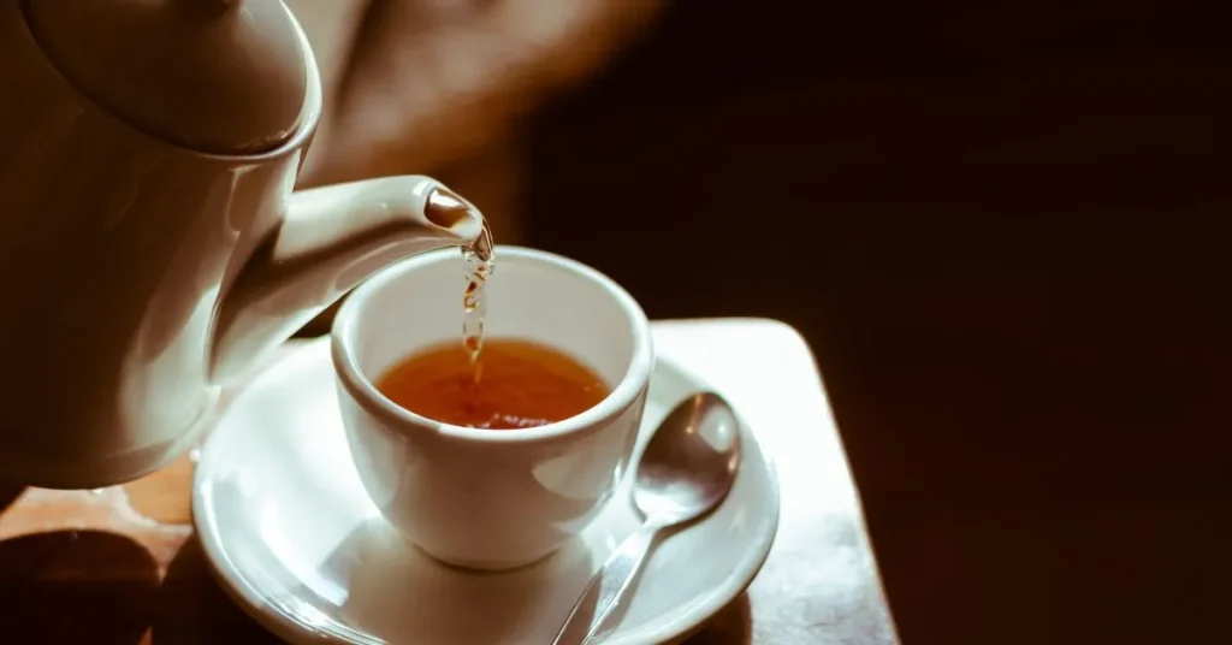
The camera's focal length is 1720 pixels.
How much is the width of the white teacup located at (x=485, y=463)?
A: 17.6 centimetres
B: 8.4 centimetres
C: 12.1 centimetres
B
Determine whether the teapot spout is wider than 5.3 centimetres.
A: Yes
B: No
B
How much jaw opening does the spoon bowl located at (x=688, y=461) require?
A: 1.4 centimetres
B: 2.6 centimetres
B
Report the longest visible dimension of the tea located at (x=499, y=388).
A: 4.6 centimetres
B: 3.2 centimetres
C: 9.8 centimetres
D: 6.7 centimetres
D
What's the real length of the cup rim, longest dimension?
A: 17.1 centimetres
B: 12.0 centimetres
C: 8.4 centimetres
C
Need the closer of the white teacup located at (x=485, y=463) and the spoon bowl located at (x=688, y=461) to the camera.
A: the white teacup
B: the spoon bowl
A
